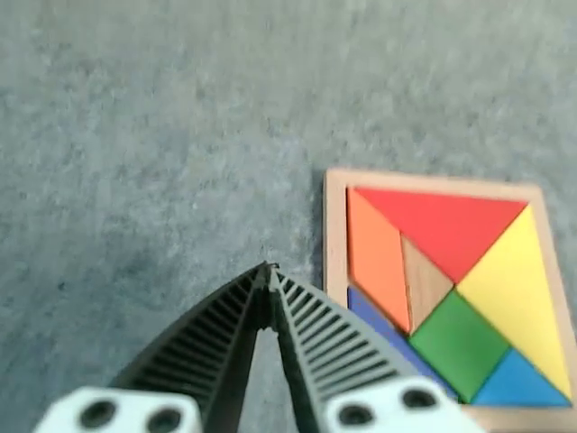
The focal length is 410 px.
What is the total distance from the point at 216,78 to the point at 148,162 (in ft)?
0.224

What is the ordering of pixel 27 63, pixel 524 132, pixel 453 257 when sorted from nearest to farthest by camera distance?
pixel 453 257 < pixel 27 63 < pixel 524 132

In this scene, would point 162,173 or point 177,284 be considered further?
point 162,173

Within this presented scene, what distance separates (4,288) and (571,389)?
26.4cm

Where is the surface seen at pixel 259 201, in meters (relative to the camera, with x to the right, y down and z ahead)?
(-0.016, -0.008, 0.216)

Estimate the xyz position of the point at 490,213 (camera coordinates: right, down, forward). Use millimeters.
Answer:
(109, -2, 221)

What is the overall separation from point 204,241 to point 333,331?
122 mm

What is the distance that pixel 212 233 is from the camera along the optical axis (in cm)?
20.6

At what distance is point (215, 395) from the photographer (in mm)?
81

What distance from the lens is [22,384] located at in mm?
168

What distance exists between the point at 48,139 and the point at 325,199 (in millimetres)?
149

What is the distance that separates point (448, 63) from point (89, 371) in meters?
0.272

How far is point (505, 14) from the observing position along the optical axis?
29.9 cm

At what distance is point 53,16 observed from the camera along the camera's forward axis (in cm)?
24.6

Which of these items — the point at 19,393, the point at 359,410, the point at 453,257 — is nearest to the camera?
the point at 359,410

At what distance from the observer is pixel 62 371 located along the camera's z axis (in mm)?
173

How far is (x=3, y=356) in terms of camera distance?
17.2 cm

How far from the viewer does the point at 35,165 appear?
208mm

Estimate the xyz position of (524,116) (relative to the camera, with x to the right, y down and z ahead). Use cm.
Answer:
(15.1, -6.4, 26.2)

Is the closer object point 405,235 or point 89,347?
point 89,347

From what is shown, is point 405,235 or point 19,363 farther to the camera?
point 405,235

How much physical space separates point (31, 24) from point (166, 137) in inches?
4.44

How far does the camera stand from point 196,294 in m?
0.192
